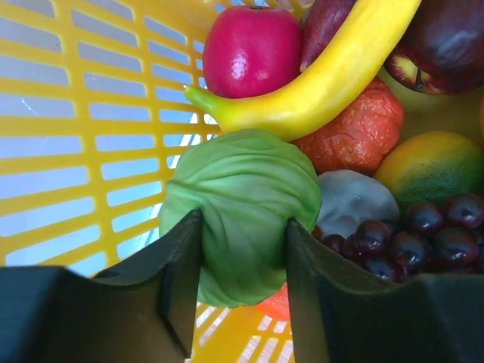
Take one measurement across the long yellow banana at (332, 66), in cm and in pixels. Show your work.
Physical size ≈ 12.0 cm
Opposite edges: (219, 124), (405, 30)
Size in pixels = √((405 − 219)² + (124 − 30)²) = 208 px
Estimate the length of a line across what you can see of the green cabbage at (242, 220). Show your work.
Physical size ≈ 6.3 cm
Opposite edges: (169, 181), (283, 243)
Size in pixels = √((283 − 169)² + (243 − 181)²) = 130 px
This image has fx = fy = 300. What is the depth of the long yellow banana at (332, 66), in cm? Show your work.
Depth = focal length × physical size ÷ size in pixels = 300 × 12.0 ÷ 208 = 17.3 cm
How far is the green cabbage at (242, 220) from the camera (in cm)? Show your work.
Depth = focal length × physical size ÷ size in pixels = 300 × 6.3 ÷ 130 = 14.5 cm
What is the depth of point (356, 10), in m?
0.16
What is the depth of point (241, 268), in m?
0.13
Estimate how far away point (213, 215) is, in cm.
13.1
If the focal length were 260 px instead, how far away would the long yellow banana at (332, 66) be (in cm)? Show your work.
Depth = focal length × physical size ÷ size in pixels = 260 × 12.0 ÷ 208 = 15.0 cm
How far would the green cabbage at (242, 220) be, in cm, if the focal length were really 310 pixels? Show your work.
Depth = focal length × physical size ÷ size in pixels = 310 × 6.3 ÷ 130 = 15.0 cm
